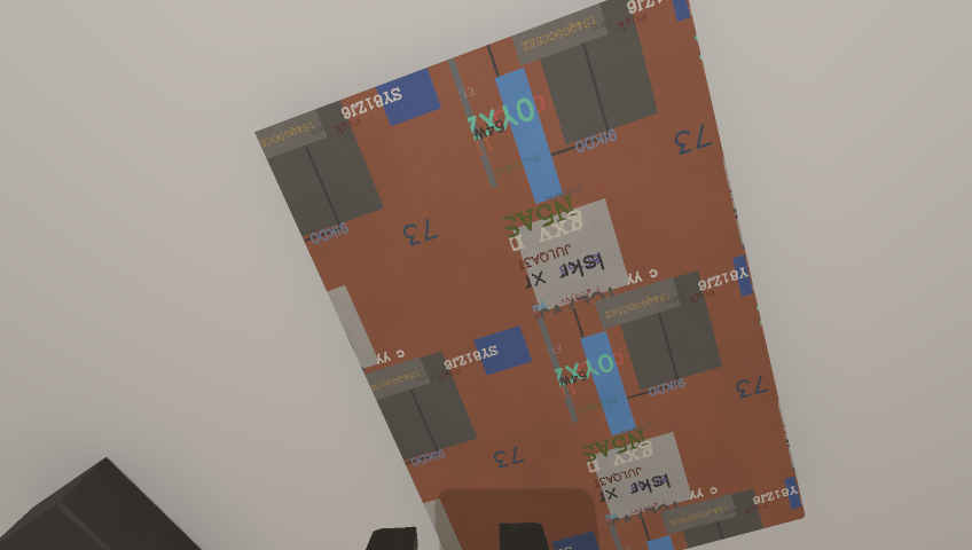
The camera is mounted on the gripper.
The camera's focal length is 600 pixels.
From the end effector fingertips to the book seen at [551, 285] it is 11.7 centimeters.
From the end effector fingertips to the point at [651, 46] it is 16.1 centimeters.
From the end effector fingertips to the point at [792, 57] it is 19.5 centimeters.
From the end effector fingertips to the point at [307, 91] it is 16.4 centimeters.
